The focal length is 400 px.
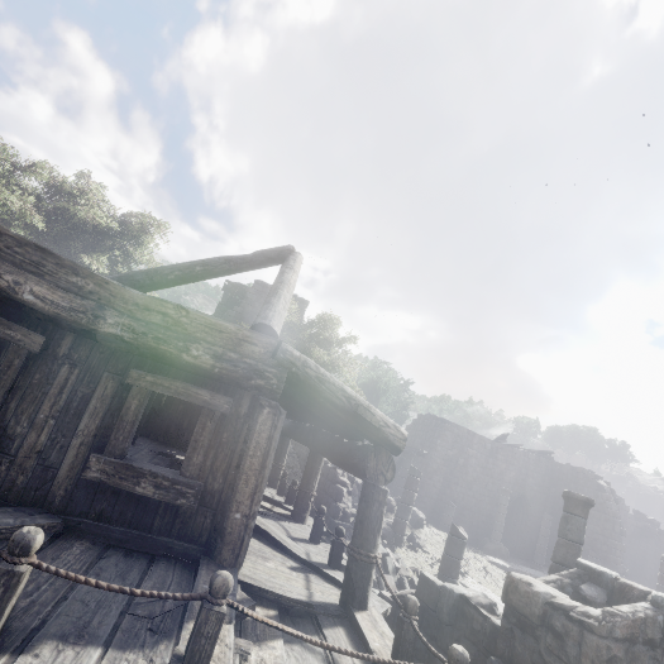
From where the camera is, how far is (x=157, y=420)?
45.1 ft

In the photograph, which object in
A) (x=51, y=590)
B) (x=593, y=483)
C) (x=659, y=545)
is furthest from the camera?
(x=659, y=545)

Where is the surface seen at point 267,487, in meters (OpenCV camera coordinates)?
(-2.15, 5.28, 13.69)

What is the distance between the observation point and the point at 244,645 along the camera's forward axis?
159 inches

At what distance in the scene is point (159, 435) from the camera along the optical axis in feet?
44.4

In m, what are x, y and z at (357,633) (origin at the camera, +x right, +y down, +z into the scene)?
(0.34, 3.90, 5.16)

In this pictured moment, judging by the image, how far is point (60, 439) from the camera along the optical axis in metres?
5.06

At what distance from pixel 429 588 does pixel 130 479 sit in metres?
5.37

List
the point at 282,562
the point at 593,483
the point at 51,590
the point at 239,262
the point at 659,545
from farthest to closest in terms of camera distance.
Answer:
1. the point at 659,545
2. the point at 593,483
3. the point at 239,262
4. the point at 282,562
5. the point at 51,590

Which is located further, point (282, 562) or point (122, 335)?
point (282, 562)

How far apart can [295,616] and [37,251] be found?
5802mm

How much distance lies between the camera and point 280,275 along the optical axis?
8521 mm

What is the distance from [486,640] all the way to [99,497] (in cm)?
558

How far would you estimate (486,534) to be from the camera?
26.1 meters

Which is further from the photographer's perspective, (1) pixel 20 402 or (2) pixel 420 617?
(2) pixel 420 617

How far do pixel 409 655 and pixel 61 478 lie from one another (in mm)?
4534

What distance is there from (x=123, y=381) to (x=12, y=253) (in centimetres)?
213

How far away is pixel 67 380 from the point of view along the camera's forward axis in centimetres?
524

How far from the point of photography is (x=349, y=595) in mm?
5676

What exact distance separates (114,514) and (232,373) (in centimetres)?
218

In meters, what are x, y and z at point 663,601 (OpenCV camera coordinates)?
(3.78, 3.07, 4.39)

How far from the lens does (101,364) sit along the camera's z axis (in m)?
5.36

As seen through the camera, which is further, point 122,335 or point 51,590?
point 122,335
